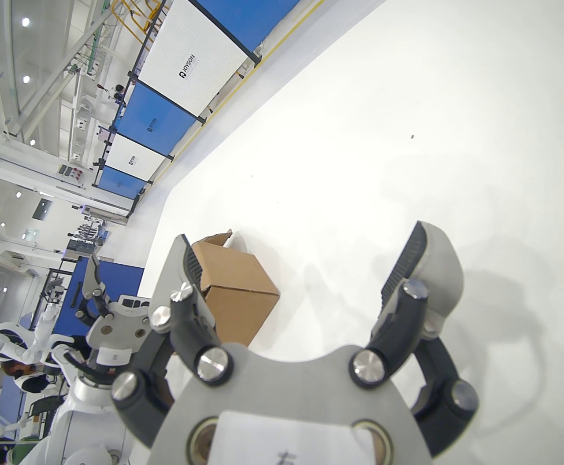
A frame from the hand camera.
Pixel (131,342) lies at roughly 26 cm from the camera.
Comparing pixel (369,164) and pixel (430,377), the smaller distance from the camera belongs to pixel (430,377).
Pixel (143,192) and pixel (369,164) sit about 597 cm from each other.
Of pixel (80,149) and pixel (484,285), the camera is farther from pixel (80,149).
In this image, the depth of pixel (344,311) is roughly 18 cm.
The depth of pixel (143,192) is 494 cm.
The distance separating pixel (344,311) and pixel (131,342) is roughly 28 cm.
